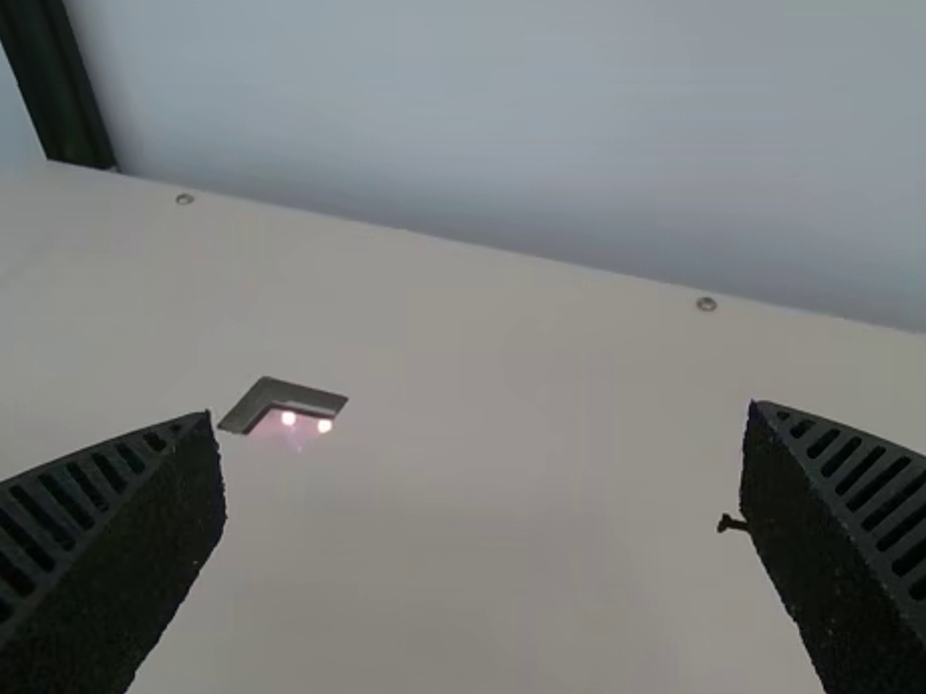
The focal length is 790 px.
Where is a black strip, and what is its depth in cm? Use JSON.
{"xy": [49, 37], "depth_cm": 66.2}
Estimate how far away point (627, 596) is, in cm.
38.8
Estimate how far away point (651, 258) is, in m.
0.639
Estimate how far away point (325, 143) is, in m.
0.673
